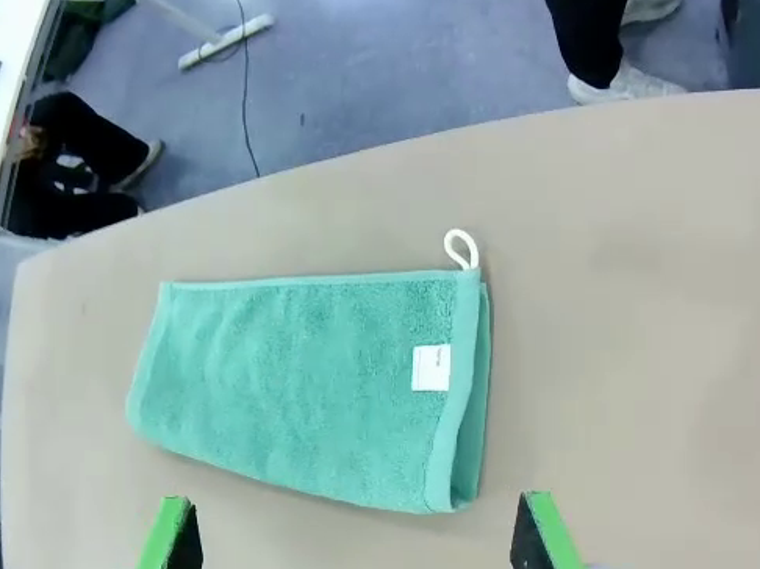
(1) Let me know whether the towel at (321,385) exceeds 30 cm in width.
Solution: no
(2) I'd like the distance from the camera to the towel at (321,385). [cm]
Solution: 44.4 cm
